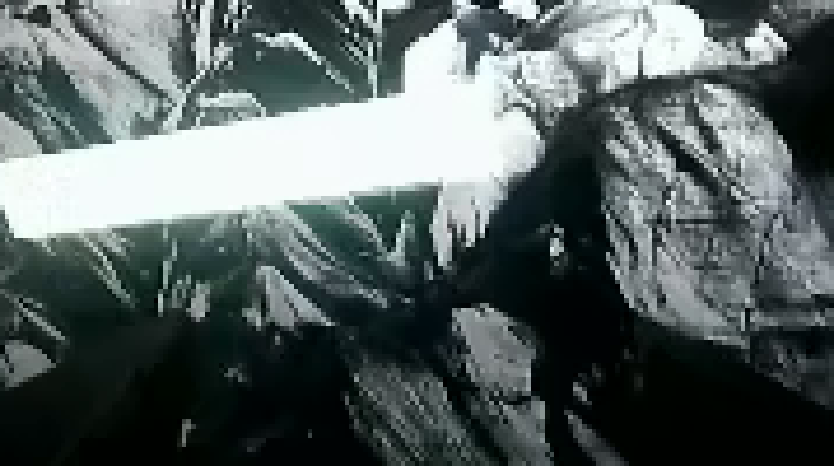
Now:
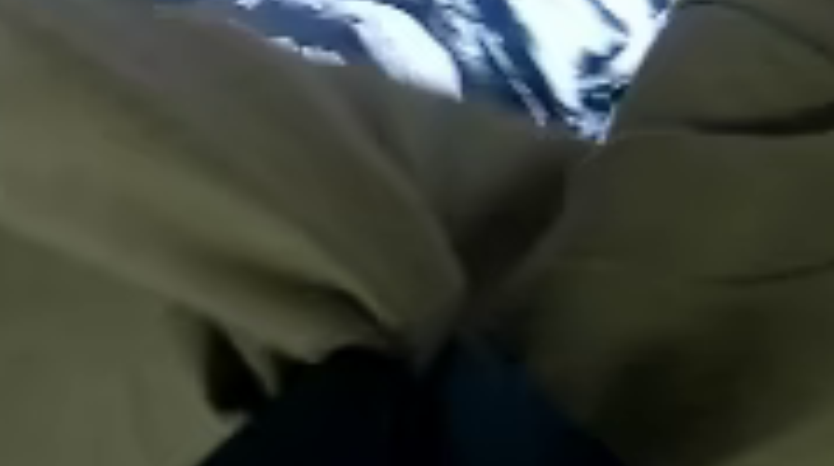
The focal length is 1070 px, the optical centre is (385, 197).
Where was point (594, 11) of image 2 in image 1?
[140, 86]
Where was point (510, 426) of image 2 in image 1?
on the gripper
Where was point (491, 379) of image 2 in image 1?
on the gripper
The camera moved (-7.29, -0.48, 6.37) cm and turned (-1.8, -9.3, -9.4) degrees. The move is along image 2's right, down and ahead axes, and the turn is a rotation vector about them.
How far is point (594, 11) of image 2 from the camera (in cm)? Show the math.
Same point in image 1: (140, 86)
Lens distortion: small
Corrected for the turn = (140, 86) rotated by (1.8, 9.3, 9.4) degrees = (340, 31)
Shift in x = 340 - 594 = -254 px
Pixels from centre = 340 - 385 = -45 px
Depth = (focal length * move right - pixels from centre * move ahead) / shift = (1070 * (-7.29) - (-45) * 6.37) / (-254) = (-7800.3 - (-286.65)) / (-254) = -7513.65 / (-254) = 29.6 cm
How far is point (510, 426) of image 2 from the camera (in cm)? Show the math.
Same point in image 1: it moves with the camera, so can't triangulate
Depth: about 12.2 cm
